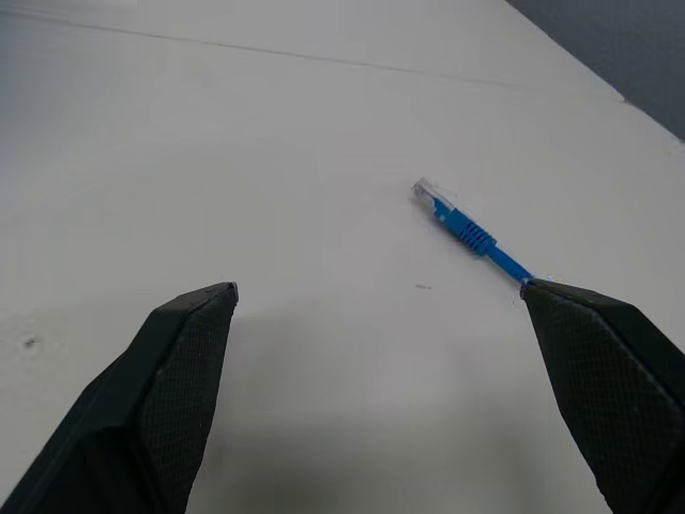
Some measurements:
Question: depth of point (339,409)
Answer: About 11.3 cm.

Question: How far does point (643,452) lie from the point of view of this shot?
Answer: About 6.2 cm.

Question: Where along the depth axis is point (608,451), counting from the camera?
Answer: About 6.9 cm.

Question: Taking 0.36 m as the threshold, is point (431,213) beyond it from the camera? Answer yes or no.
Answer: No.

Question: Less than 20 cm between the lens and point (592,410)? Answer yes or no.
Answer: Yes.

